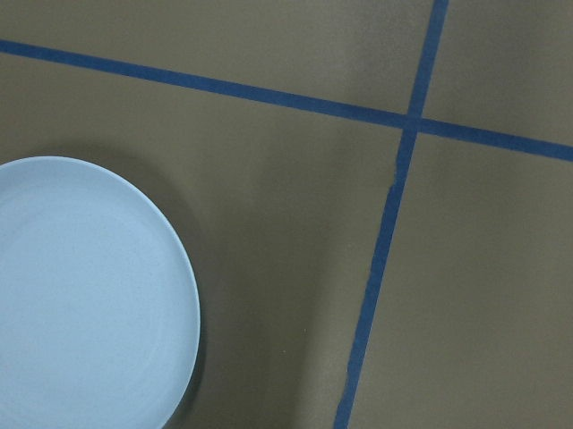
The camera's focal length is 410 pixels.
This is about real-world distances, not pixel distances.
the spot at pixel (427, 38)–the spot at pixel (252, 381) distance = 275 mm
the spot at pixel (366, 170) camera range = 294 mm
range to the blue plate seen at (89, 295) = 315 mm
